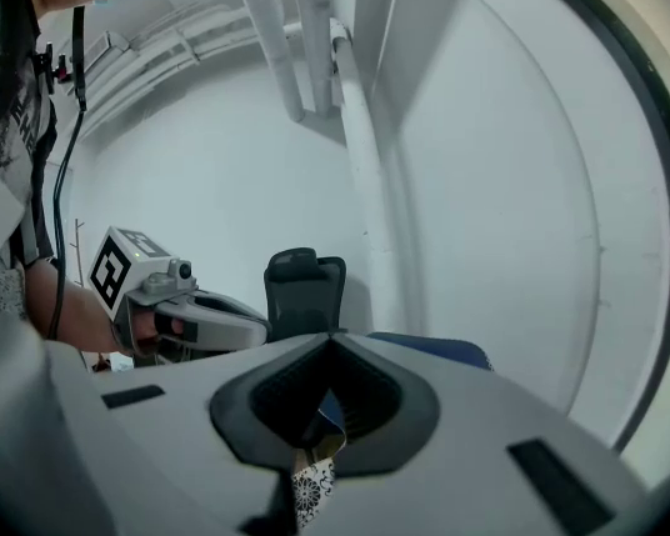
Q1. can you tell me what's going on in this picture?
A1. a fisheye view from a gripper shows a person at the left holding a similar device with a black and white marker cube on it, with a dark office chair, white walls and pipes behind.

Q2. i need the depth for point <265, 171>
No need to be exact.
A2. Approximately 1174 millimeters

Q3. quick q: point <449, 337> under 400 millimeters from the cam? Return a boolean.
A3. False

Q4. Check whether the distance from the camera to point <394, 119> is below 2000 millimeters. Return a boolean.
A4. True

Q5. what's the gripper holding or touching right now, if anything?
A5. something with a black and white floral pattern

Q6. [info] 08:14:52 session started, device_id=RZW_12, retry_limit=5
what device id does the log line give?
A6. RZW_12

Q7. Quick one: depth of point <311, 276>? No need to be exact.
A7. Approximately 1039 millimeters

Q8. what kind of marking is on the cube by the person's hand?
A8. black and white square marker patterns

